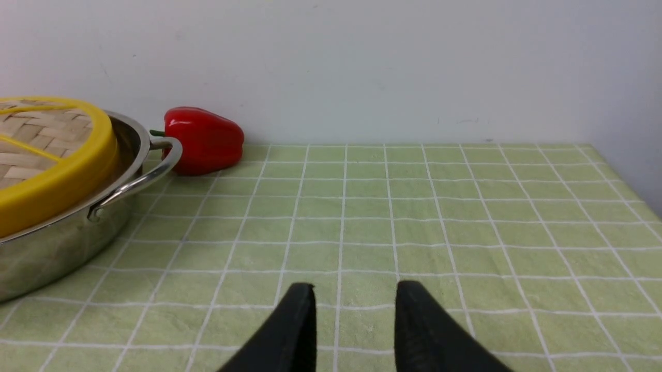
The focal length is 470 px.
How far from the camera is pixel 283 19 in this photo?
0.523 meters

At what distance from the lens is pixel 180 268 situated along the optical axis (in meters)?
0.398

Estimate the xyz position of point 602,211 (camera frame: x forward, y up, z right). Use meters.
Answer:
(0.468, -0.017, 0.259)

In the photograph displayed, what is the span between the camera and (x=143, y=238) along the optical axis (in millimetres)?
436

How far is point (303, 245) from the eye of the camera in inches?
16.69

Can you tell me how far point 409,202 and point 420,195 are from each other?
18 millimetres

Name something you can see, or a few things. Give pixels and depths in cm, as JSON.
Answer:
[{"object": "pot", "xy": [52, 248], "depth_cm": 34.5}]

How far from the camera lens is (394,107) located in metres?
0.581

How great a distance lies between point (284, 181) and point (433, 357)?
452mm

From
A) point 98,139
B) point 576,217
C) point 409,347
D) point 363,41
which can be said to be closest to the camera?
point 409,347

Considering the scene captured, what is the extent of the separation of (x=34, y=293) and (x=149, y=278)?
0.283ft

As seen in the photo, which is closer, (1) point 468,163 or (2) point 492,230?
(2) point 492,230

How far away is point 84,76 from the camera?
56.2 centimetres

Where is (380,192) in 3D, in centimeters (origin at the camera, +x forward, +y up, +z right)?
(50.2, 0.1, 4.2)

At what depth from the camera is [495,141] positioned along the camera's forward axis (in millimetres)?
606

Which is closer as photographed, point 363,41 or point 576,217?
point 576,217

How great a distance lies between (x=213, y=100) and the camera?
578mm

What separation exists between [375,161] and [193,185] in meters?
0.212
